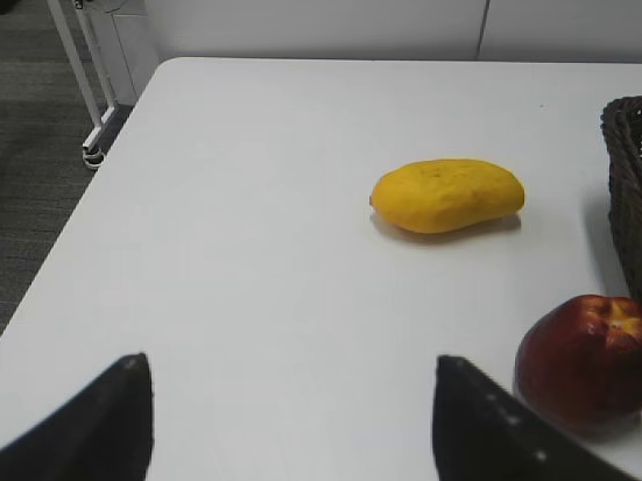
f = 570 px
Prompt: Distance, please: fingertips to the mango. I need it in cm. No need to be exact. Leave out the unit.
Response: 35

